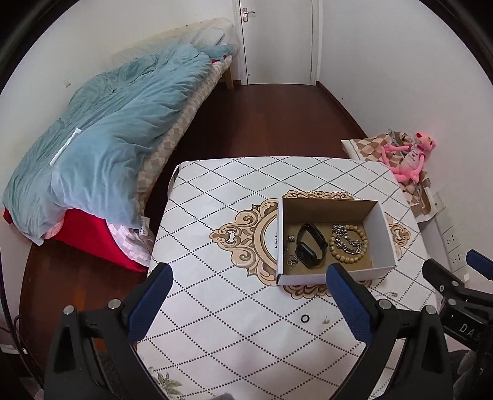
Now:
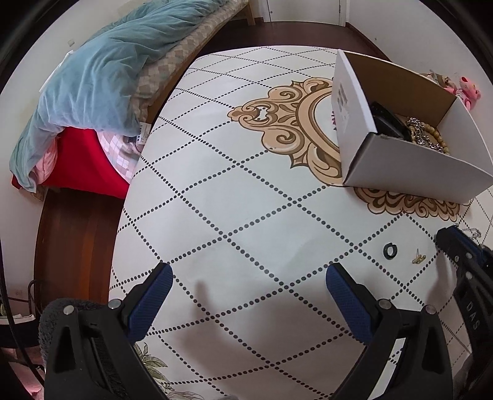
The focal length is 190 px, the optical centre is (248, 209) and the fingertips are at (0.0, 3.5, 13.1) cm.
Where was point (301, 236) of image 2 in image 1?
[252, 313]
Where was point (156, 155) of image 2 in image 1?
[164, 260]
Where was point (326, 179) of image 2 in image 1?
[267, 282]
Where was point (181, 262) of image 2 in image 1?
[189, 326]
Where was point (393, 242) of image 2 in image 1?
[306, 313]
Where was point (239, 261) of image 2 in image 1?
[221, 326]
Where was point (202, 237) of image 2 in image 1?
[200, 314]
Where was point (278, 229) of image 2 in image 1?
[240, 310]
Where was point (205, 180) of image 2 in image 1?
[199, 282]
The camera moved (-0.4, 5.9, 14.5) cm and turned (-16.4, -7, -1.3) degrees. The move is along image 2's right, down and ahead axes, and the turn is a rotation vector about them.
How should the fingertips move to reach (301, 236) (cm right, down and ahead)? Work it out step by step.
Same point in image 1: (252, 313)
Lens distortion: noticeable, but triangulation still works here
Without the rotation = (252, 313) rotated by (16.4, 7, 1.3) degrees = (272, 251)
Parallax in x = 272 - 301 = -29 px
Pixels from centre = 272 - 248 = 24 px
Depth = (focal length × move right - pixels from centre × move ahead) / parallax = (190 × (-0.4) - 24 × 14.5) / (-29) = (-76 - 348) / (-29) = -424 / (-29) = 14.6 cm
Right of the camera = (x - centre x) × depth / focal length = (301 - 248) × 14.6 / 190 = 4.1 cm
Down from the camera = (y - centre y) × depth / focal length = (236 - 209) × 14.6 / 190 = 2.1 cm
Offset = (right, down, depth) - fingertips = (4.1, 2.1, 14.6) - (0.0, 3.5, 13.1) = (4.1, -1.4, 1.5) cm
Is that point where the fingertips would close? no
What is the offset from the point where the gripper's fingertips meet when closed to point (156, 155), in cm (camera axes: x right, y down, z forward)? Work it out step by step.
Same point in image 1: (164, 260)
Lens distortion: too large to triangulate
Depth by eye ≈ 19.8 cm
Right of the camera ≈ -10.8 cm
Down from the camera ≈ -6.3 cm
Offset = (right, down, depth) - fingertips = (-10.8, -6.3, 19.8) - (0.0, 3.5, 13.1) = (-10.8, -9.8, 6.7) cm
Is that point where the fingertips would close? no
